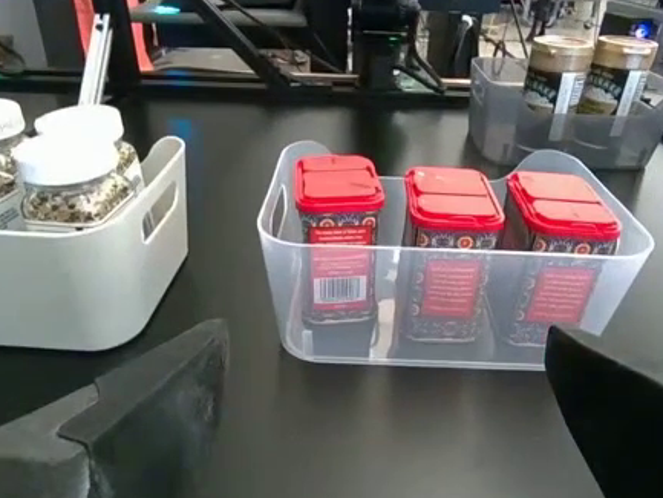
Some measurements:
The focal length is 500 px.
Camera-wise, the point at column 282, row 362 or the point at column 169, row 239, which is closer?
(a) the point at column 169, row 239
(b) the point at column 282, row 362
(b) the point at column 282, row 362
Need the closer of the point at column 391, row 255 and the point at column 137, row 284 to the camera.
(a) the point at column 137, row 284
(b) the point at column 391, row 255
(b) the point at column 391, row 255
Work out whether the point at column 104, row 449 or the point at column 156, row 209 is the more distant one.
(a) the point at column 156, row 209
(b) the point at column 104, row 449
(a) the point at column 156, row 209
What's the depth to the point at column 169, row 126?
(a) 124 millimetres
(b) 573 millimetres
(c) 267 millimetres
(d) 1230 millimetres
(b) 573 millimetres
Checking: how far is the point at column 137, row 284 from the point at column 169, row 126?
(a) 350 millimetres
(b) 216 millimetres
(a) 350 millimetres
